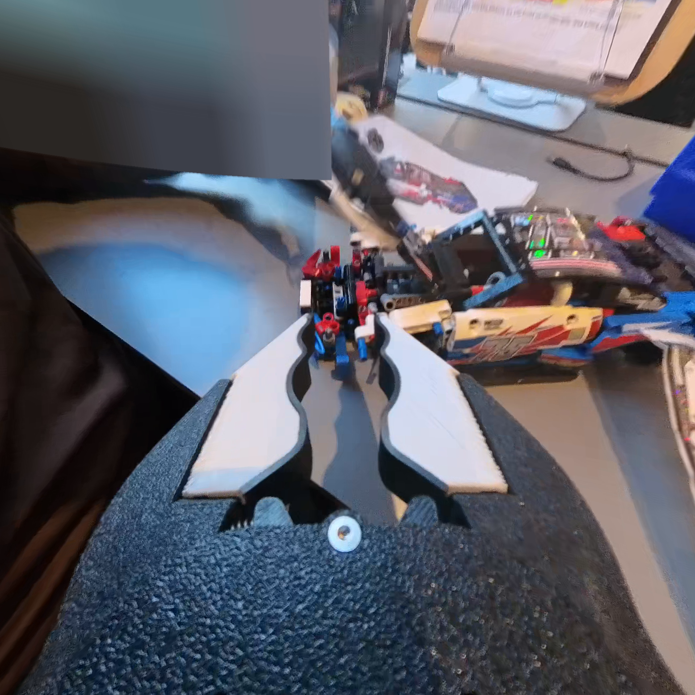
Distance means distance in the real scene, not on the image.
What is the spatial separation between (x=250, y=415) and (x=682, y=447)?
0.215 metres

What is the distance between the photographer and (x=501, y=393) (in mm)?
204

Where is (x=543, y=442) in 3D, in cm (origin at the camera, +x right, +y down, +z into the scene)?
(12.5, 6.1, 18.6)

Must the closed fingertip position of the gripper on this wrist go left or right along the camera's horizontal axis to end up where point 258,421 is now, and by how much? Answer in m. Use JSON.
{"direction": "left", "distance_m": 0.023}

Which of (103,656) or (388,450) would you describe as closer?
(103,656)

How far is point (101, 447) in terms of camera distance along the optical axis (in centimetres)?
17.5

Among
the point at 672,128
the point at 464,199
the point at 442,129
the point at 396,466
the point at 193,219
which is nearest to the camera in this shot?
the point at 396,466

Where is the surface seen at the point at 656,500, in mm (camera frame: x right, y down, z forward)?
(179, 88, 168)

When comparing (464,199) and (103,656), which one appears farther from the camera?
(464,199)

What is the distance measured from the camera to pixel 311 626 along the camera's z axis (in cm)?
4.1

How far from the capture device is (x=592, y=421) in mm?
194

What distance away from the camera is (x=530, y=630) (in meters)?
0.041

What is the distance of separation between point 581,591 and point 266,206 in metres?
0.357

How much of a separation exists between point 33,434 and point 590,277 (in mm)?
310

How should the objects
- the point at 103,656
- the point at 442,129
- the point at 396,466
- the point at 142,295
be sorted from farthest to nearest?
the point at 442,129
the point at 142,295
the point at 396,466
the point at 103,656

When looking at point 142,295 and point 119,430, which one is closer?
point 119,430

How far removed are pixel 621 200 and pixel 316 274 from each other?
39.0 cm

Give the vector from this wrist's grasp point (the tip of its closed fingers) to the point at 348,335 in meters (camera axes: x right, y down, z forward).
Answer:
(0.001, 0.005, 0.058)

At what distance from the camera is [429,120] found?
1.521 feet

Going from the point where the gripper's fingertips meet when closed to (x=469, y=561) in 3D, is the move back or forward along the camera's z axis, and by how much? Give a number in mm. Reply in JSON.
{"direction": "back", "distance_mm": 105}

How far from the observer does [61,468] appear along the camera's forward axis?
0.153 m

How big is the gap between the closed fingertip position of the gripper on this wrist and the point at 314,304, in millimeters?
73

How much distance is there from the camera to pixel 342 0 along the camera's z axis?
0.396m

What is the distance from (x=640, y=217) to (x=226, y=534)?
483 millimetres

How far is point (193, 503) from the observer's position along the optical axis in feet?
0.198

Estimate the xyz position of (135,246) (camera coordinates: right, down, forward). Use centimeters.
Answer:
(-20.1, -9.6, 27.7)

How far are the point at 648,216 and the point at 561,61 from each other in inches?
9.37
